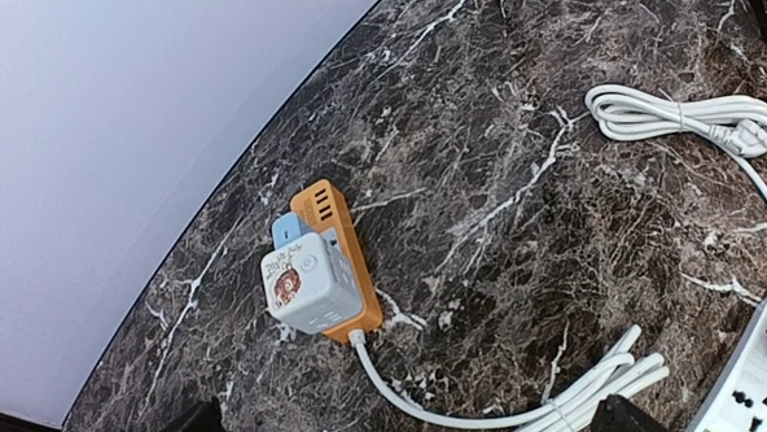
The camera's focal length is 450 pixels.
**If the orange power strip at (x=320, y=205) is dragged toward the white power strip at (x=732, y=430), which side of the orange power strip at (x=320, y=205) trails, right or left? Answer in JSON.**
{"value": "left"}

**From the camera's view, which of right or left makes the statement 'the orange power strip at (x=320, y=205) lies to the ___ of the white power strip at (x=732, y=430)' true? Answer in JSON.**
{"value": "left"}

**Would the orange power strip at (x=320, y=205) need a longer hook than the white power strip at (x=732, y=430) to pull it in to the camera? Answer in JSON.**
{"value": "yes"}

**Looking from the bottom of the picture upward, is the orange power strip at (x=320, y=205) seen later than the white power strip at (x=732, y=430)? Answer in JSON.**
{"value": "yes"}

